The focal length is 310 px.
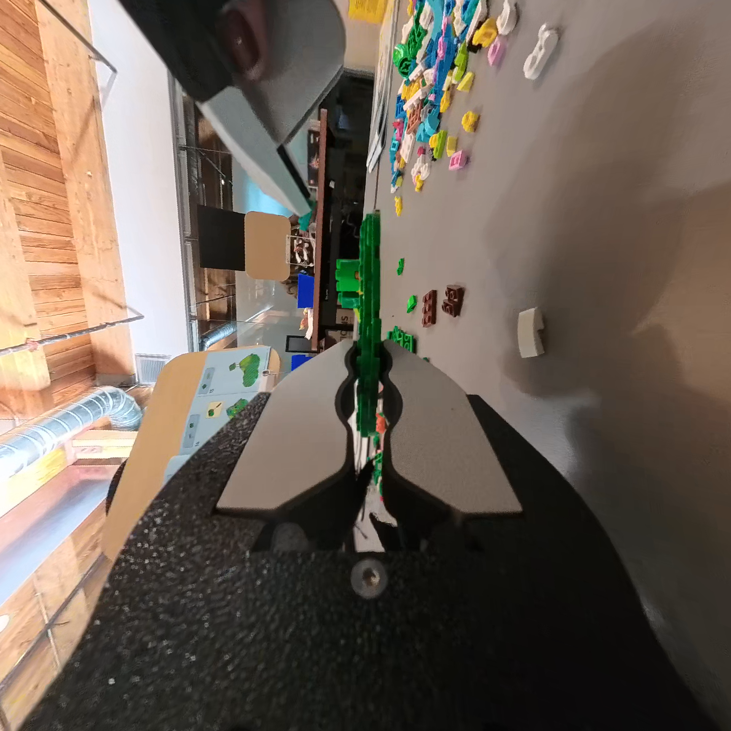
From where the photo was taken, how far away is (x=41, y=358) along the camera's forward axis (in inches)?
99.68

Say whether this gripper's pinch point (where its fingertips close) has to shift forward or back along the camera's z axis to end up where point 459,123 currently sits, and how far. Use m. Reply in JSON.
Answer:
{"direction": "forward", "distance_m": 0.048}

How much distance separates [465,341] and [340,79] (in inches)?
177.29

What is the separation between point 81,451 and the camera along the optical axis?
268.9 centimetres

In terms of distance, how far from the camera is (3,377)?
8.075ft

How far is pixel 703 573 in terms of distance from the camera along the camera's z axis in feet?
0.203

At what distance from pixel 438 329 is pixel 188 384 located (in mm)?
506

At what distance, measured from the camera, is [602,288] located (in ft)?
0.287

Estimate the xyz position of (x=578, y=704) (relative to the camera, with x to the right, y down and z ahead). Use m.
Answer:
(0.027, 0.042, 0.038)

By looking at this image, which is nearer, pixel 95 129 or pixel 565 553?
pixel 565 553

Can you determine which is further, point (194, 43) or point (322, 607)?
point (194, 43)

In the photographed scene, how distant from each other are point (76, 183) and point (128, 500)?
14.031 ft

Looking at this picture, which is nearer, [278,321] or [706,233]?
[706,233]

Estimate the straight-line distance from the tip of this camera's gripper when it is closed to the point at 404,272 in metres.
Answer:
0.184

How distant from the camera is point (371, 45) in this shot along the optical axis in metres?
3.259

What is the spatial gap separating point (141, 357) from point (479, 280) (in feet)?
15.030

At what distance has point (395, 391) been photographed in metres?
0.097

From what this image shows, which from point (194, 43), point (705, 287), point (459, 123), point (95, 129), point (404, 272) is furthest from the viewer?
point (95, 129)

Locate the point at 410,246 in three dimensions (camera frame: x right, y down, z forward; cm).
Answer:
(4.2, -11.1, 28.5)

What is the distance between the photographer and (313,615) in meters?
0.045

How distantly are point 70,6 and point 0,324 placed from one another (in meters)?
2.972

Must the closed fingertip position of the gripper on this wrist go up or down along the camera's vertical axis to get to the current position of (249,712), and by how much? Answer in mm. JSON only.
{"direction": "down", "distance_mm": 52}

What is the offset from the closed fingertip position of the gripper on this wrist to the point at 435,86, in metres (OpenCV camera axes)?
(0.049, -0.188, 0.073)

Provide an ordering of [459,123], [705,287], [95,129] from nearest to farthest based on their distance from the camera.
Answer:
[705,287], [459,123], [95,129]

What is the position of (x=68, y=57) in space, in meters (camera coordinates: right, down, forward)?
(-2.776, -2.880, 2.869)

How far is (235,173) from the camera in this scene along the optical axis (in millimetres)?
3478

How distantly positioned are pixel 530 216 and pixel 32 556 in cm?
297.0
